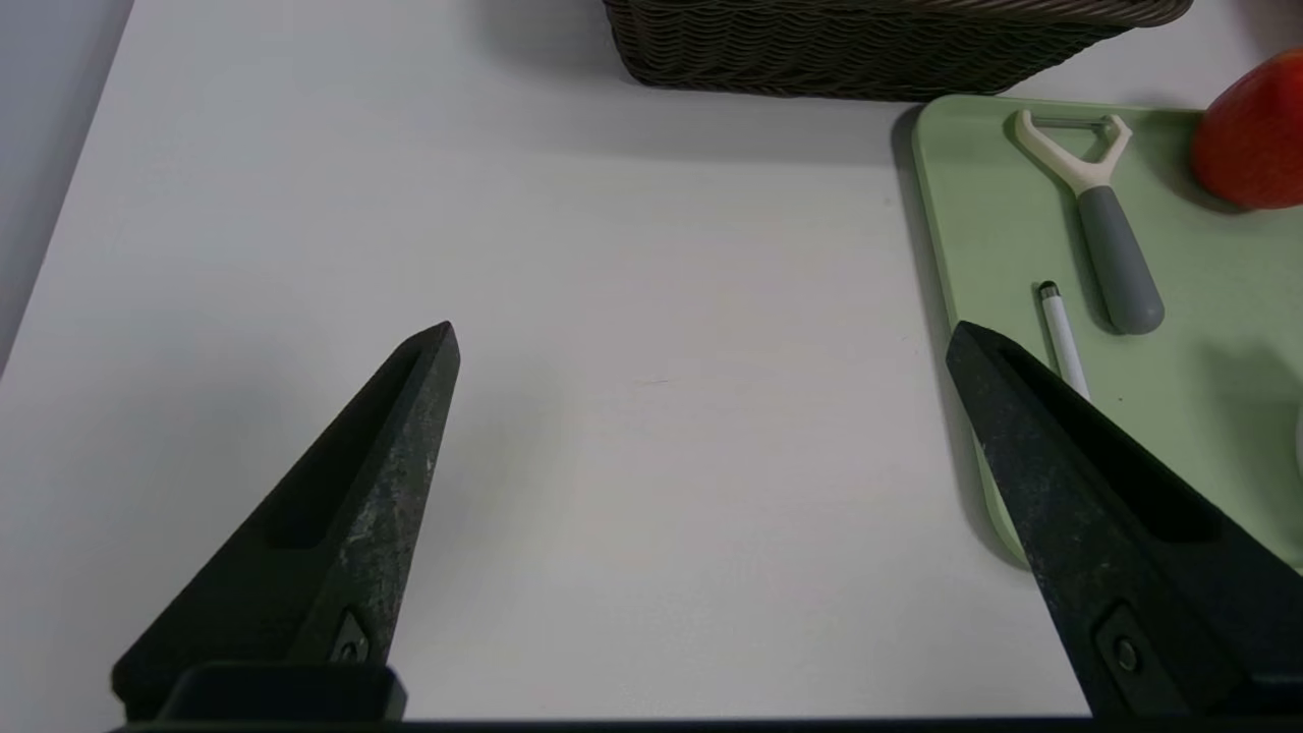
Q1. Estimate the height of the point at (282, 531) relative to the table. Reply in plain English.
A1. Relative to the table, the height of the point at (282, 531) is 0.207 metres.

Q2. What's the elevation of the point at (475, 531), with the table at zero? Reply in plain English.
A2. Measured up from the table, the point at (475, 531) is at 0.000 metres.

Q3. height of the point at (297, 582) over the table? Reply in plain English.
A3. The point at (297, 582) is 0.213 metres above the table.

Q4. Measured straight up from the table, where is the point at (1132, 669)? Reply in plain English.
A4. Relative to the table, the height of the point at (1132, 669) is 0.211 metres.

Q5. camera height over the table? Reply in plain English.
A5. The lens's height over the table is 0.289 metres.

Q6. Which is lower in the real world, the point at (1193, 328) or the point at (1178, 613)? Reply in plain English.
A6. Of the point at (1193, 328) and the point at (1178, 613), the point at (1193, 328) is lower.

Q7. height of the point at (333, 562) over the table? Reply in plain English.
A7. Measured up from the table, the point at (333, 562) is at 0.211 metres.

